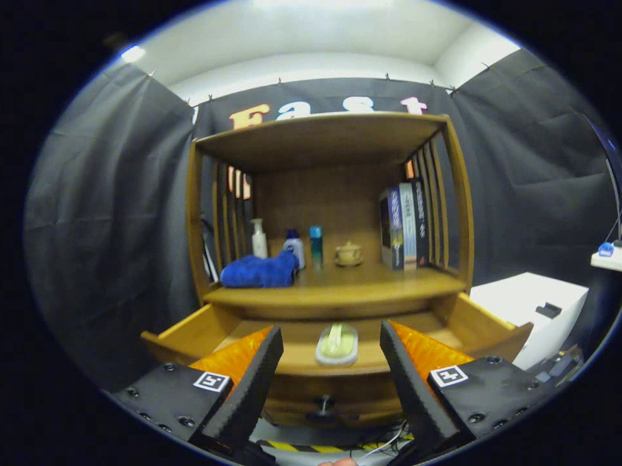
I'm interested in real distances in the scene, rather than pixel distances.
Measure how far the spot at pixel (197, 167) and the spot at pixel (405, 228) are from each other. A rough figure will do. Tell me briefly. Close to 0.54 metres.
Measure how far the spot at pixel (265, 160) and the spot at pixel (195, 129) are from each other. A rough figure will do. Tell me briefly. Close to 1.18 metres.
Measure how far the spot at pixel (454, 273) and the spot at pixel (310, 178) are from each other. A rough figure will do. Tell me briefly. Close to 0.58 metres.
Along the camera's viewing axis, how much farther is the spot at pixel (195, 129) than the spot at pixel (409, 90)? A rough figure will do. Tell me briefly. 0.19 metres farther.
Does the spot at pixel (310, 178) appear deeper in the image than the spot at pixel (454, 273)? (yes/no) yes
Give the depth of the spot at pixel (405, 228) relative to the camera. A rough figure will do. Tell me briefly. 0.52 metres.
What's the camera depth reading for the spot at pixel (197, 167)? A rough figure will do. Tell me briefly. I'd say 0.41 metres.
